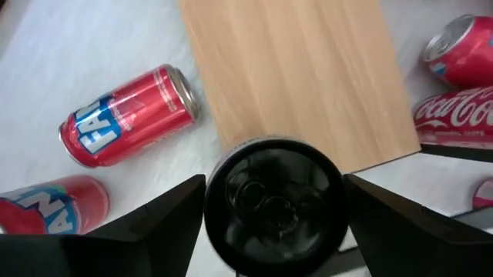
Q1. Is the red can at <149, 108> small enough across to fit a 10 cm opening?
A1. yep

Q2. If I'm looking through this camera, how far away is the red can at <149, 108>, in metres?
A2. 0.223

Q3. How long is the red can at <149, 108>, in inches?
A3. 4.8

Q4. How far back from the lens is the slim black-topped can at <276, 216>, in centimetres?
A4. 9.4

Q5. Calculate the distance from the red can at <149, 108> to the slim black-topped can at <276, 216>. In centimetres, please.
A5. 17.2

